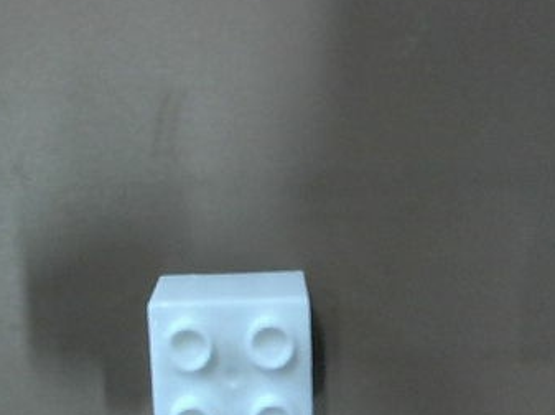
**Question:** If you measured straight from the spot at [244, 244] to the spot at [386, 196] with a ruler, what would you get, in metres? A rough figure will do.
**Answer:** 0.03

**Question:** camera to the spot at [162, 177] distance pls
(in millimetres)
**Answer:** 165

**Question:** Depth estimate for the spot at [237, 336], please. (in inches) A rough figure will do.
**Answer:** 6

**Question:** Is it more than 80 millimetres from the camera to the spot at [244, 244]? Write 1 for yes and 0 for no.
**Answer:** 1

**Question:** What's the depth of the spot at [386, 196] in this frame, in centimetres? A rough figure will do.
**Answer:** 17

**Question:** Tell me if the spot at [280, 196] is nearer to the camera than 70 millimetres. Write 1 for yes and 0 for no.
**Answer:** 0

